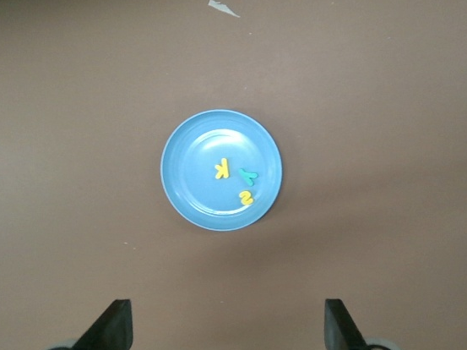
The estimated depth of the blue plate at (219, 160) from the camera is 54.4 centimetres.
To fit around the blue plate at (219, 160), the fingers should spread 19.6 centimetres.
